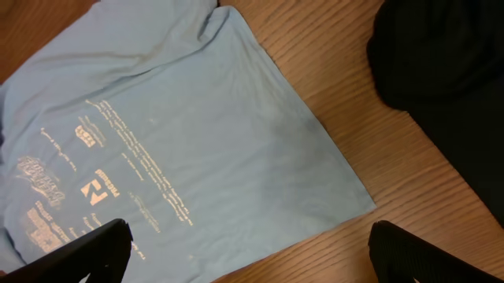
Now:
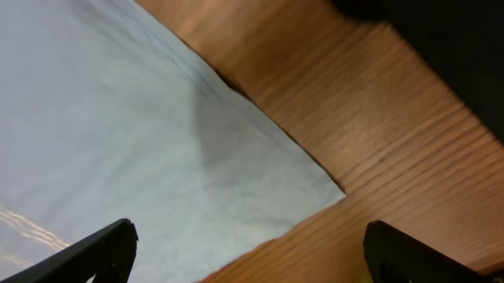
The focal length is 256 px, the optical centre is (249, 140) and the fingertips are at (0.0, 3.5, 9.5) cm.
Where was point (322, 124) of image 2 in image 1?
[367, 158]
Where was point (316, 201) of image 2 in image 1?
[357, 208]
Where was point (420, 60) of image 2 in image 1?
[423, 133]
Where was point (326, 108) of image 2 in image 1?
[370, 149]
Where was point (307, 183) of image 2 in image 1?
[352, 194]
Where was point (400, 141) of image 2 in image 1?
[411, 178]
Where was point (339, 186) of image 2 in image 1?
[373, 200]
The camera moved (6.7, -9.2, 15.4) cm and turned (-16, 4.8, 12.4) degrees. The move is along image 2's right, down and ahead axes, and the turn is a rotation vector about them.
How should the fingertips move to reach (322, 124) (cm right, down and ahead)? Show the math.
Match in image 1: (367, 158)
Lens distortion: small
Without the rotation = (367, 158) rotated by (16, -4.8, -12.4) degrees = (339, 63)
Parallax in y = 63 - 124 = -61 px
Pixels from centre = 63 - 140 = -77 px
Depth = (focal length * move down - pixels from centre * move ahead) / parallax = (256 * (-9.2) - (-77) * 15.4) / (-61) = (-2355.2 - (-1185.8)) / (-61) = -1169.4 / (-61) = 19.2 cm
Right of the camera = (x - centre x) * depth / focal length = (322 - 249) * 19.2 / 256 = 5.5 cm
Down from the camera = (y - centre y) * depth / focal length = (124 - 140) * 19.2 / 256 = -1.2 cm
Offset = (right, down, depth) - fingertips = (5.5, -1.2, 19.2) - (0.0, 3.5, 9.5) = (5.5, -4.7, 9.7) cm
If I closed now, would that point be between the fingertips? no
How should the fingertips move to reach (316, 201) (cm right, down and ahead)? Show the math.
Match in image 1: (357, 208)
Lens distortion: small
Without the rotation = (357, 208) rotated by (16, -4.8, -12.4) degrees = (334, 114)
Parallax in y = 114 - 201 = -87 px
Pixels from centre = 114 - 140 = -26 px
Depth = (focal length * move down - pixels from centre * move ahead) / parallax = (256 * (-9.2) - (-26) * 15.4) / (-87) = (-2355.2 - (-400.4)) / (-87) = -1954.8 / (-87) = 22.5 cm
Right of the camera = (x - centre x) * depth / focal length = (316 - 249) * 22.5 / 256 = 5.9 cm
Down from the camera = (y - centre y) * depth / focal length = (201 - 140) * 22.5 / 256 = 5.4 cm
Offset = (right, down, depth) - fingertips = (5.9, 5.4, 22.5) - (0.0, 3.5, 9.5) = (5.9, 1.9, 13.0) cm
If I closed now, would that point be between the fingertips? no
